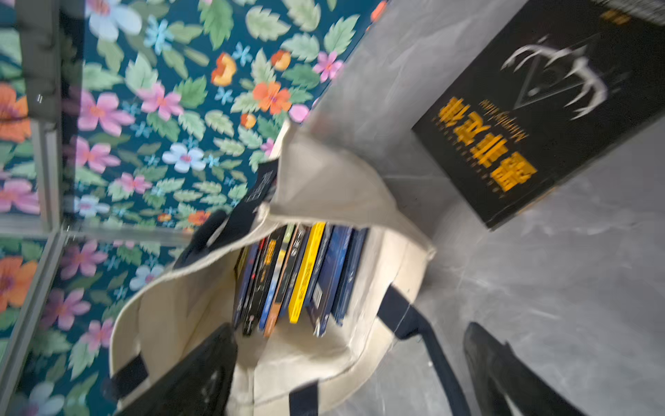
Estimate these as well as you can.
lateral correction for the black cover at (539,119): right
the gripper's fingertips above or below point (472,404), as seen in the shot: above
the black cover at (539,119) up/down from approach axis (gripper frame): up: 58 mm
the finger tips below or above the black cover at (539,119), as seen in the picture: below
